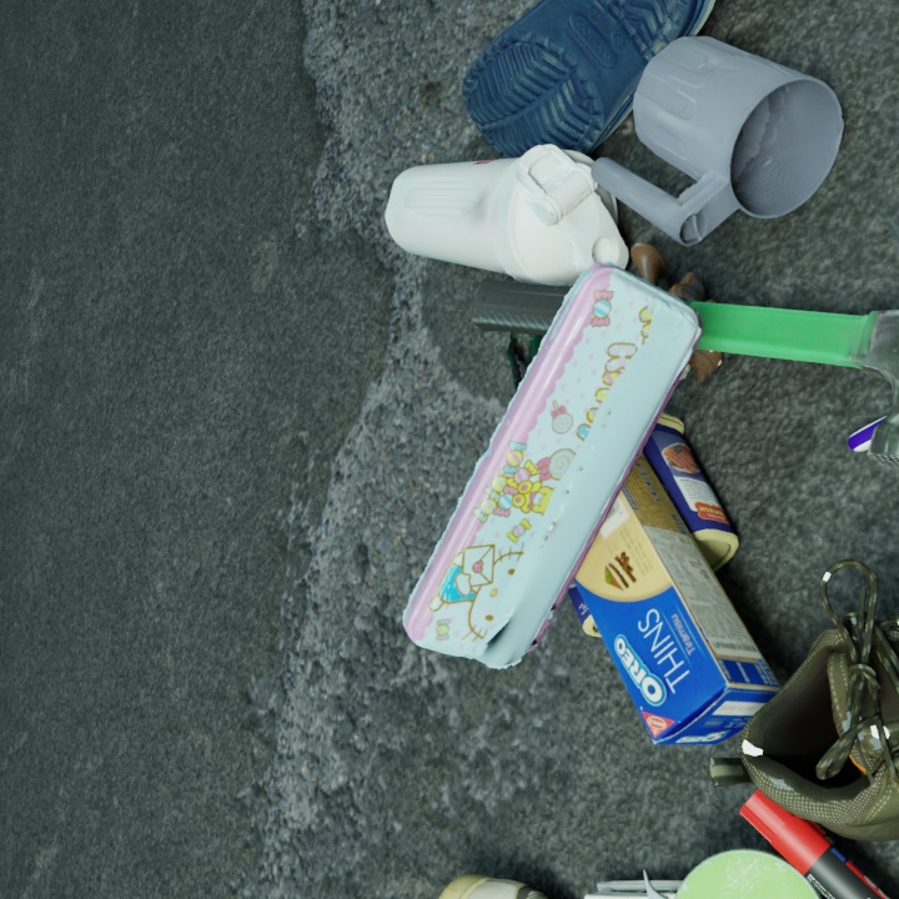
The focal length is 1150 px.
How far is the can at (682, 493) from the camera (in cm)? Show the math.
Edges: (681, 418), (585, 633)
Physical size across the view ≈ 14.5 cm
Size in the image = sqrt((681 - 585)^2 + (633 - 418)^2) = 235 px
Depth = focal length * physical size / size in the image = 1150 * 14.5 / 235 = 71.0 cm
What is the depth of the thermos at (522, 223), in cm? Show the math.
Edges: (391, 238), (615, 200)
Physical size across the view ≈ 16.6 cm
Size in the image = sqrt((615 - 391)^2 + (238 - 200)^2) = 227 px
Depth = focal length * physical size / size in the image = 1150 * 16.6 / 227 = 84.1 cm
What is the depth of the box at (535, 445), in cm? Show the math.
Edges: (648, 286), (458, 658)
Physical size across the view ≈ 21.5 cm
Size in the image = sqrt((648 - 458)^2 + (658 - 286)^2) = 418 px
Depth = focal length * physical size / size in the image = 1150 * 21.5 / 418 = 59.2 cm
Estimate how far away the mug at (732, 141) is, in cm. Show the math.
Edges: (639, 79), (825, 180)
Physical size across the view ≈ 12.8 cm
Size in the image = sqrt((825 - 639)^2 + (180 - 79)^2) = 212 px
Depth = focal length * physical size / size in the image = 1150 * 12.8 / 212 = 69.4 cm
